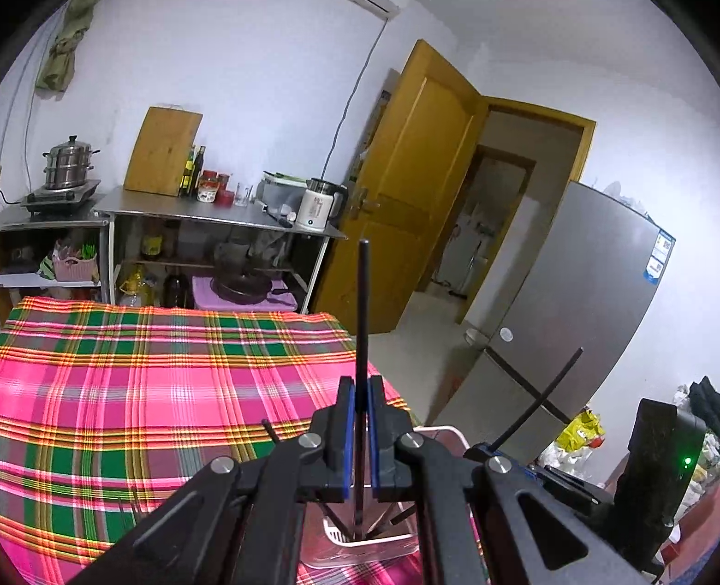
The image puts point [498, 178] at a depth of 2.97 m.
The distance from the camera to point [513, 180] is 2.80 m.
The distance from the camera to point [409, 68] comes out to 1.16 m.
Measured from the camera, point [359, 206] is 1.47 m away.
From where the picture was taken, point [340, 140] is about 1.58 m away.
When point [403, 544] and point [472, 490] are compared by camera distance, the farther is point [403, 544].
